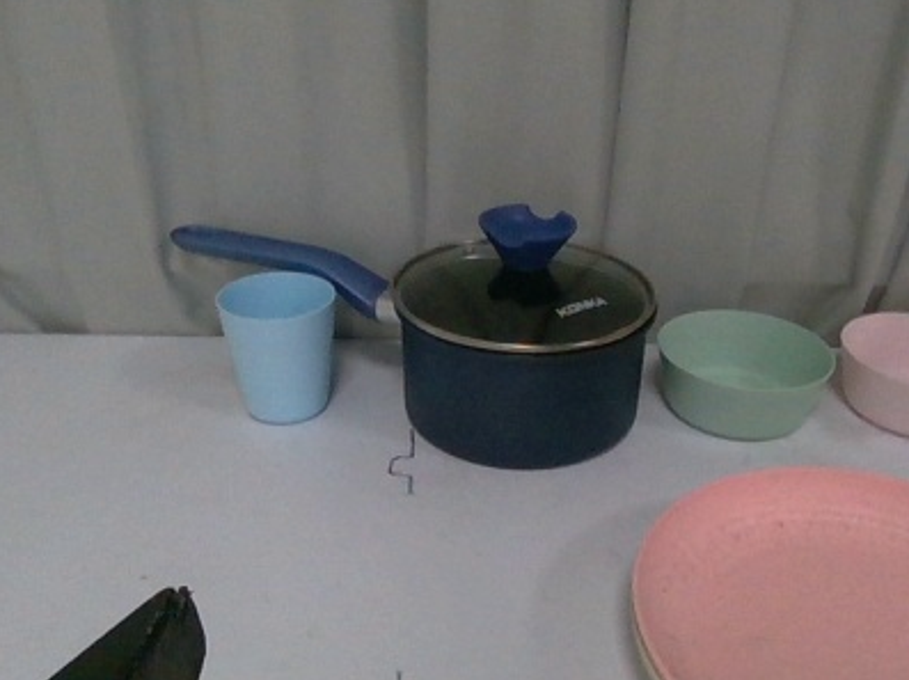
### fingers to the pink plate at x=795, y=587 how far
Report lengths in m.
0.408 meters.

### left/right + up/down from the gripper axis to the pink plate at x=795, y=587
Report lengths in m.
0.159 meters to the right, 0.247 meters down.

